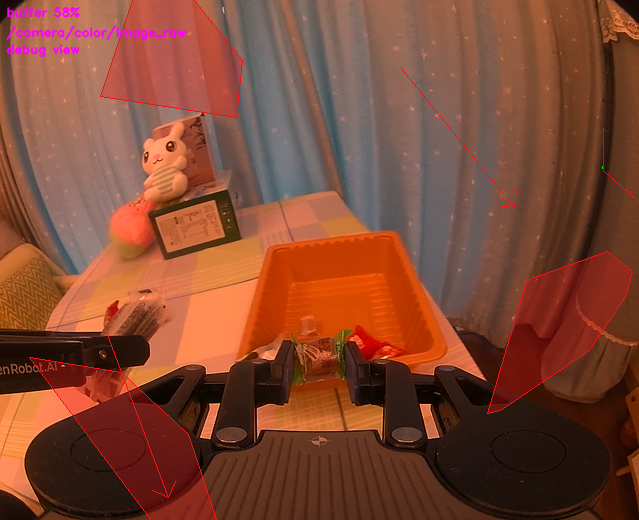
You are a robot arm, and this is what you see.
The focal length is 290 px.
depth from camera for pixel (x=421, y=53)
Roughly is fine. Approximately 656 millimetres.
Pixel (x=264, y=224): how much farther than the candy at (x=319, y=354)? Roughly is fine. Approximately 605 millimetres.
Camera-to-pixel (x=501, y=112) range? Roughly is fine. Approximately 719 millimetres.
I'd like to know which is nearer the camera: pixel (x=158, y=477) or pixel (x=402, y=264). Pixel (x=158, y=477).
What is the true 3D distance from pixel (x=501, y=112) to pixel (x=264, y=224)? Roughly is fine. Approximately 820 millimetres.
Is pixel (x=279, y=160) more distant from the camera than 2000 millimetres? No.
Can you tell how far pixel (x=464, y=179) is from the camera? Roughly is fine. Approximately 889 millimetres.
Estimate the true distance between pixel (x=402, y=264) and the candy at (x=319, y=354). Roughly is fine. Approximately 296 millimetres.
